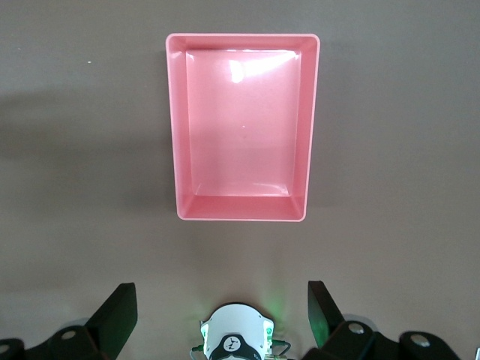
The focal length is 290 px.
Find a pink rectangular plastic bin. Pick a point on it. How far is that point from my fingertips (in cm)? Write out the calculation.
Where the fingertips would meet: pixel (222, 286), depth ~ 16.4 cm
Pink rectangular plastic bin: pixel (242, 88), depth ~ 56.5 cm
Ahead = object depth - fingertip depth = 56.5 - 16.4 = 40.1 cm
Right of the fingertips ~ 1.3 cm
Down from the fingertips ~ -24.1 cm
Total distance = sqrt(ahead**2 + right**2 + down**2) = sqrt(40.1**2 + 1.3**2 + (-24.1)**2) = 46.8 cm
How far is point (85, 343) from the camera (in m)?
0.098
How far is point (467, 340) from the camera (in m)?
0.760
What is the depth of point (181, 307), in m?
0.743
